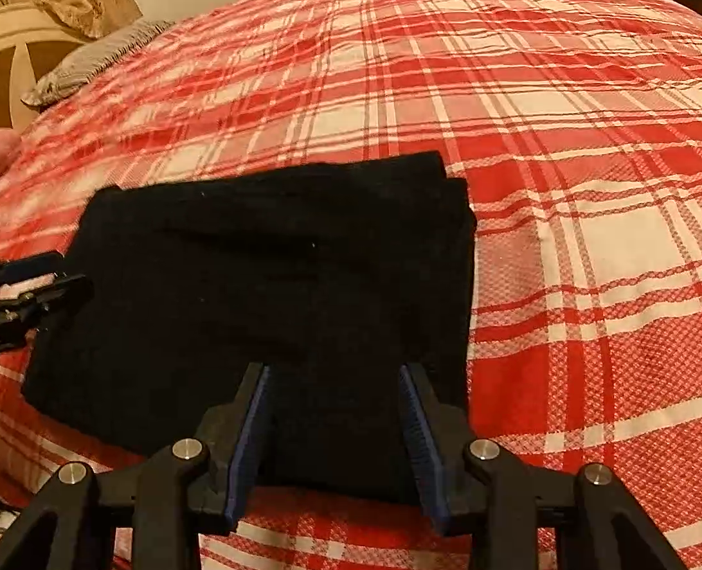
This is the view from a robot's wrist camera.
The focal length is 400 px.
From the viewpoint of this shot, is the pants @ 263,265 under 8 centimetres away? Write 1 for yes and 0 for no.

0

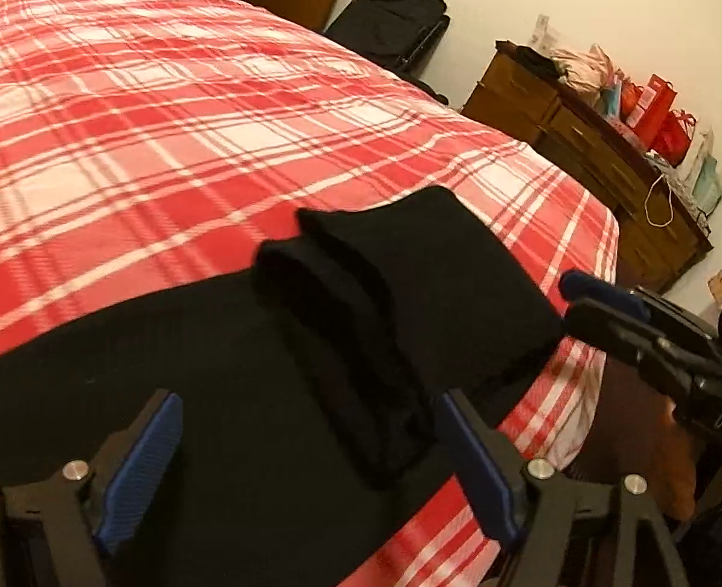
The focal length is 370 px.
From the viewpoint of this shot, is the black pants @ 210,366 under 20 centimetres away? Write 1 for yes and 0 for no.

1

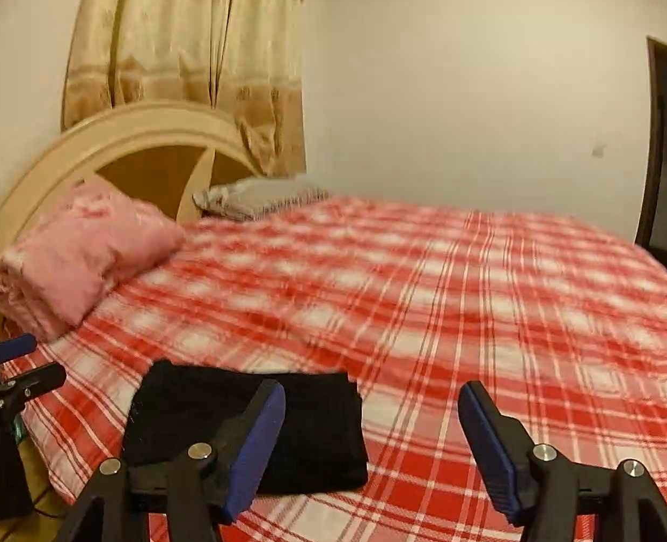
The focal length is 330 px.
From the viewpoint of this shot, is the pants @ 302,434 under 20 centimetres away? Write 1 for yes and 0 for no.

0

